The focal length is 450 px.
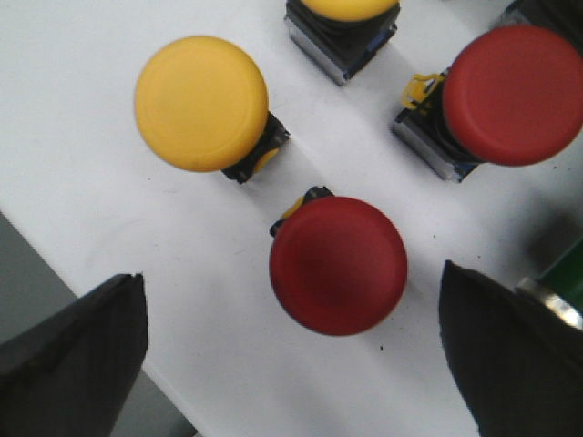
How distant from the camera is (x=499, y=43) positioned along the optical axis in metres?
0.120

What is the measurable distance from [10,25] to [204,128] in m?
0.144

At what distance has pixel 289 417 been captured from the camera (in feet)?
0.651

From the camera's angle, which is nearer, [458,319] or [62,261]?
[458,319]

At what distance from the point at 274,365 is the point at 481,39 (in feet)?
0.498

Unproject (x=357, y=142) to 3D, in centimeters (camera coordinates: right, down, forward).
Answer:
(2.9, -2.5, 19.6)

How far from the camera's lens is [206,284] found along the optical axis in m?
0.200

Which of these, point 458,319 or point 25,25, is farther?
point 25,25

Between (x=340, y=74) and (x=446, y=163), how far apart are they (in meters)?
0.054

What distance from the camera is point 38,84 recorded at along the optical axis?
0.204 metres

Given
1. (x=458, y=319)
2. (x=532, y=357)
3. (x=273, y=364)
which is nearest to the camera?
(x=532, y=357)

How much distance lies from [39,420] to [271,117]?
0.383ft

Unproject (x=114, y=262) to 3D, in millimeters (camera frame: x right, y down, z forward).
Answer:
(-80, 29, 202)

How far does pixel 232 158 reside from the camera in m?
0.126

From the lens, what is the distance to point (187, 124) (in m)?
0.124

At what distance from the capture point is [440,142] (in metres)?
0.161

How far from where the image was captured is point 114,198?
0.202 metres

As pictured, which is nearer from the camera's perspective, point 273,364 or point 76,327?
point 76,327

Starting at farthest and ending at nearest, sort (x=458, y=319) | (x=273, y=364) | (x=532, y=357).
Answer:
1. (x=273, y=364)
2. (x=458, y=319)
3. (x=532, y=357)

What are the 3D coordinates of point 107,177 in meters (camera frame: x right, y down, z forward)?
(-0.083, -0.010, 0.202)

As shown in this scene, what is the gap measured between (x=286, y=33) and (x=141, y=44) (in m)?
0.065

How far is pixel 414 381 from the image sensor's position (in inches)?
7.70

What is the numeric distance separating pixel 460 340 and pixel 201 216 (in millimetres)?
128
